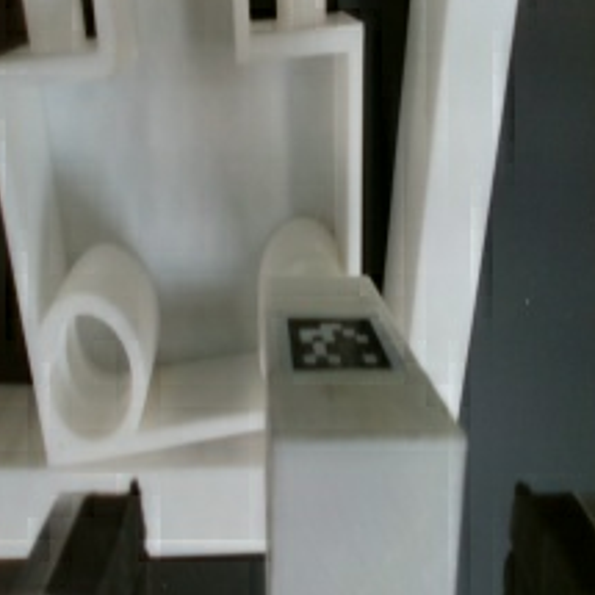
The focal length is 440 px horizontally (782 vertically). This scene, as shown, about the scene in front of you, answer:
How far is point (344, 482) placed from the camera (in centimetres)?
6.8

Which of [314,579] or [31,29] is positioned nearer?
[314,579]

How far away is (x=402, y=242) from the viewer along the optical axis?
0.150 m

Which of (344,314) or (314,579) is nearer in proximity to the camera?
(314,579)

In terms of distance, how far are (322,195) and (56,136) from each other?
9.0 centimetres

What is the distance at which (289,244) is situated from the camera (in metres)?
0.150

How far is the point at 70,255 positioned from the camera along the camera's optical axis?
0.494 feet

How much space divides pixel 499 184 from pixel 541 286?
33 mm

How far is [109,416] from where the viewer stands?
0.146 metres

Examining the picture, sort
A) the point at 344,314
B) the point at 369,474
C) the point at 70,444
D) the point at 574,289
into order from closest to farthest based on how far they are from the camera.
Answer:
the point at 369,474
the point at 344,314
the point at 70,444
the point at 574,289

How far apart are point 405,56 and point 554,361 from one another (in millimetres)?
104

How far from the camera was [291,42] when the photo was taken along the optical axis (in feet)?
0.400

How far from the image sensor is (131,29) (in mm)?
134

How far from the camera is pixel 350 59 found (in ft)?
0.408

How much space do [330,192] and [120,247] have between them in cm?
7.5

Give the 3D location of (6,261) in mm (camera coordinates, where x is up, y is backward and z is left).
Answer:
(7, -153, 102)

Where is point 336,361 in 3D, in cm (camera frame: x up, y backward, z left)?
(-0.7, -8.8, -0.8)

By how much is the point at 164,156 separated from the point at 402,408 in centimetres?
10.7

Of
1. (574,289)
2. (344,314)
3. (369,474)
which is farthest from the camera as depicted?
(574,289)

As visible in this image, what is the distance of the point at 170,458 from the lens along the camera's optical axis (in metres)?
0.146

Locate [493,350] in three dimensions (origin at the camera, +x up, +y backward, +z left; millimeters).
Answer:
(-12, -183, -82)

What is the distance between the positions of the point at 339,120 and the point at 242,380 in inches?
2.42

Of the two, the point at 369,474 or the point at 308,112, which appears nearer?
the point at 369,474
